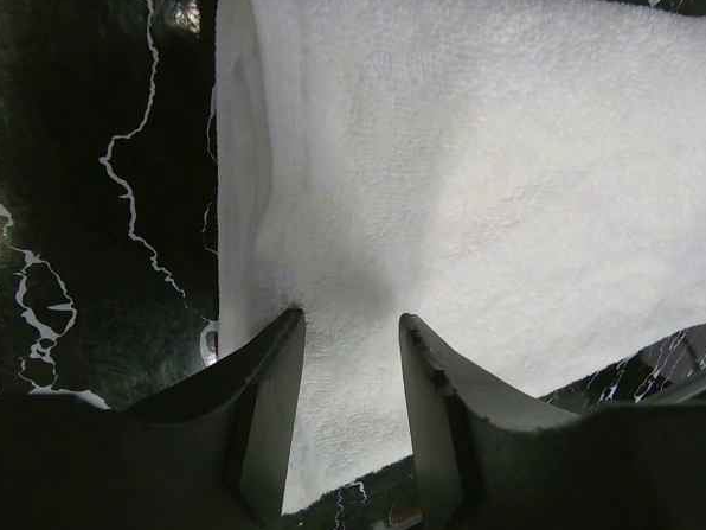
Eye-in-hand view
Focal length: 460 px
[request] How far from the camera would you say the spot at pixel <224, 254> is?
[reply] I'd estimate 133 mm.
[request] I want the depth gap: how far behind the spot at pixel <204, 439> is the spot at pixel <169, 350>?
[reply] 87 mm, approximately.
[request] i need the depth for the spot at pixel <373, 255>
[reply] Maybe 144 mm.
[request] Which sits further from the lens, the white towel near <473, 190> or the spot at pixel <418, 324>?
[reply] It would be the white towel near <473, 190>.
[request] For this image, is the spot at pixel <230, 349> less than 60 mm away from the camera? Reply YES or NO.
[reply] NO
